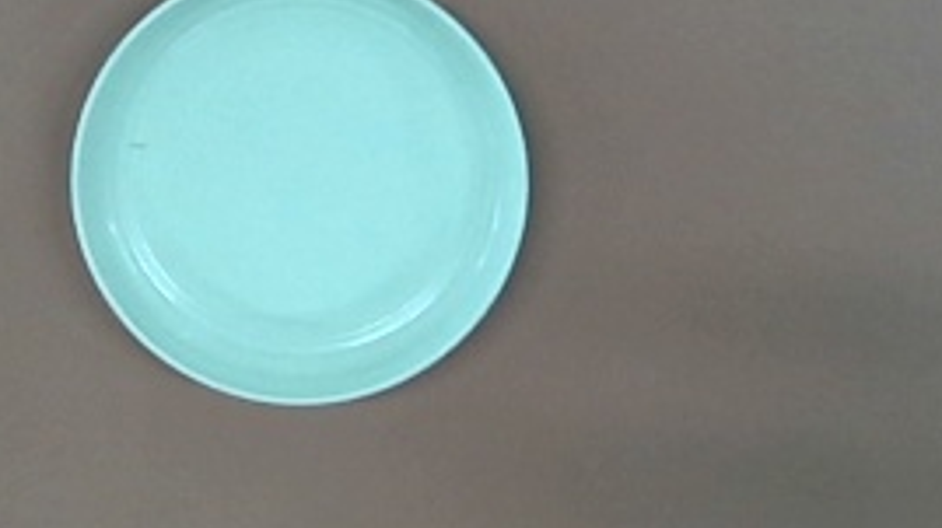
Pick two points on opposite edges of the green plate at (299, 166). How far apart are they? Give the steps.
True size ≈ 19.9 cm
Edge pixels: (71, 183), (527, 183)
Size in the image = 527 − 71 = 456 px
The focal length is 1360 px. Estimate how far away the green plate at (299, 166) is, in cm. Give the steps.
Depth = focal length × true size / size in the image = 1360 × 19.9 / 456 = 59.4 cm
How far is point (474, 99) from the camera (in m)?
0.59
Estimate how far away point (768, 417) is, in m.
0.64
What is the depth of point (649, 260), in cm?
62.0
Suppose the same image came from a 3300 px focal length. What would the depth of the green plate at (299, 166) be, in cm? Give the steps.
Depth = focal length × true size / size in the image = 3300 × 19.9 / 456 = 144.0 cm
